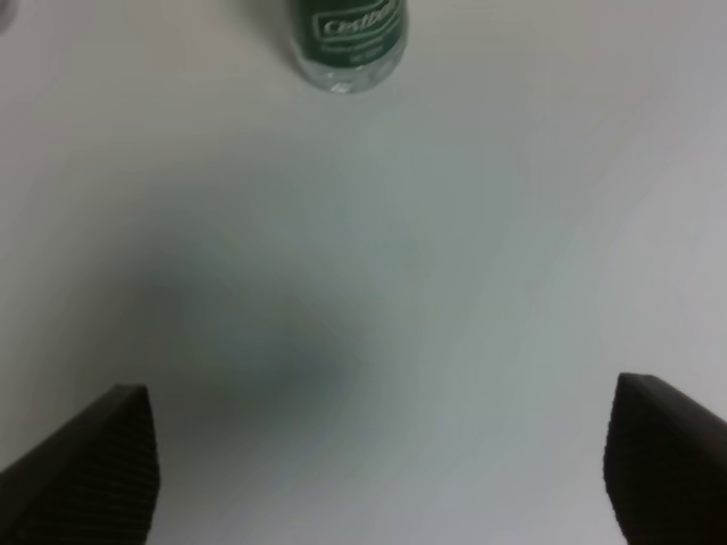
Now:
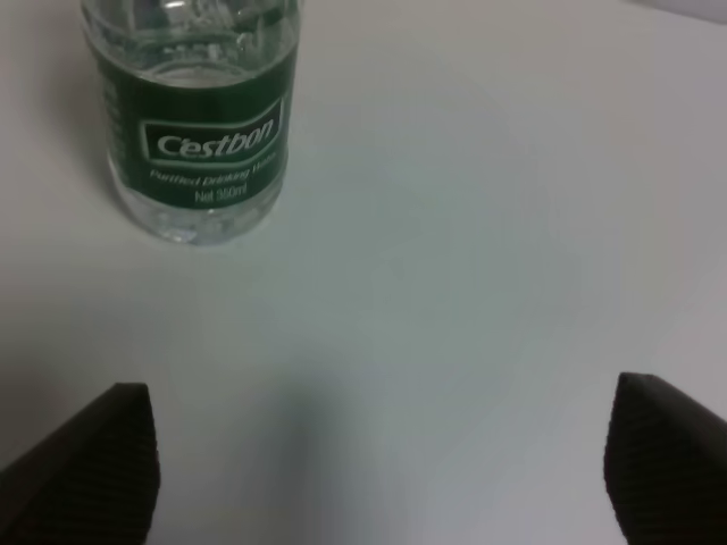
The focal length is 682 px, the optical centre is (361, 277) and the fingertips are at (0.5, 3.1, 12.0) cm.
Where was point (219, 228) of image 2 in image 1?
[367, 79]
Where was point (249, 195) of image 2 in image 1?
[385, 51]
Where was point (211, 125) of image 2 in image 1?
[357, 9]
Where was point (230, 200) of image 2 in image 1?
[372, 57]
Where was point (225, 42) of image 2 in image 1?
out of view
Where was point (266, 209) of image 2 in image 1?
[397, 59]
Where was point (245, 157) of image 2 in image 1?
[380, 26]
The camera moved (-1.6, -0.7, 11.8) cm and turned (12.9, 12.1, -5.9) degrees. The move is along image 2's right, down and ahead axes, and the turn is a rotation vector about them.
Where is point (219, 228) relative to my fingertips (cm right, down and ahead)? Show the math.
In image 1: (367, 79)
Lens distortion: small
With the camera's turn undone = (367, 79) rotated by (-12.9, -12.1, 5.9) degrees = (236, 230)
Parallax in x = 236 − 219 = 17 px
Pixels from centre = 236 − 361 = -125 px
Depth = (focal length × move right − pixels from centre × move ahead) / parallax = (682 × (-1.6) − (-125) × 11.8) / 17 = (-1091.2 − (-1475)) / 17 = 383.8 / 17 = 22.6 cm
Right of the camera = (x − centre x) × depth / focal length = (219 − 361) × 22.6 / 682 = -4.7 cm
Down from the camera = (y − centre y) × depth / focal length = (228 − 277) × 22.6 / 682 = -1.6 cm
Offset = (right, down, depth) − fingertips = (-4.7, -1.6, 22.6) − (0.5, 3.1, 12.0) = (-5.2, -4.7, 10.6) cm
Between the fingers? no
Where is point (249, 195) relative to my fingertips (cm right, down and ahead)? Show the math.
In image 1: (385, 51)
Lens distortion: small, but the parallax is too slight for a reliable depth
Depth by eye ≈ 22.8 cm
Right of the camera = (x − centre x) × depth / focal length = (249 − 361) × 22.8 / 682 = -3.7 cm
Down from the camera = (y − centre y) × depth / focal length = (195 − 277) × 22.8 / 682 = -2.7 cm
Offset = (right, down, depth) − fingertips = (-3.7, -2.7, 22.8) − (0.5, 3.1, 12.0) = (-4.2, -5.8, 10.8) cm
Between the fingers? no
